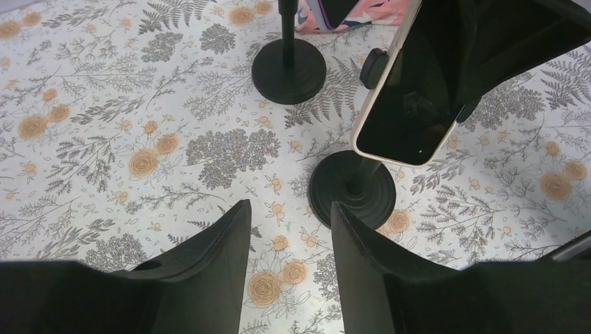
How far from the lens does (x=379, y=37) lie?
1.572 feet

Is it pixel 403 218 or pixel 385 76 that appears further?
pixel 403 218

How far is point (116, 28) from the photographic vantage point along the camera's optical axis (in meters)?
0.491

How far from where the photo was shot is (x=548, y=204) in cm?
38.9

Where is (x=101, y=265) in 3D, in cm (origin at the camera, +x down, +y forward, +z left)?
(11.9, 36.9, 24.3)

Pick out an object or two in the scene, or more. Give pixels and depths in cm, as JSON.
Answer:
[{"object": "phone", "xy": [411, 104], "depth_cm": 21.0}]

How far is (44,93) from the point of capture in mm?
451

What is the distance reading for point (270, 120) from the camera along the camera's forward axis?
1.419 ft

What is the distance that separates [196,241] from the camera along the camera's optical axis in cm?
9.4

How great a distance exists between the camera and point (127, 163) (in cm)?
41.3

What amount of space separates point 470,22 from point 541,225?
35.2 centimetres

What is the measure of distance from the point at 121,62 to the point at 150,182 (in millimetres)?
213

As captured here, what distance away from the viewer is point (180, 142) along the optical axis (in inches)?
16.64

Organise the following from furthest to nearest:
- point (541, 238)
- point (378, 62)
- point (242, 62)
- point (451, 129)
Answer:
1. point (242, 62)
2. point (541, 238)
3. point (451, 129)
4. point (378, 62)

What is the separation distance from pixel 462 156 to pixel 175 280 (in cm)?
43.7

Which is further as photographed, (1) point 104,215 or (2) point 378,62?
(1) point 104,215

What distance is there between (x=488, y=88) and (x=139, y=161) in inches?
16.16

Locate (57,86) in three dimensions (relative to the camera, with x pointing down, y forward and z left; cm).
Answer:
(-12.9, 45.5, 36.8)
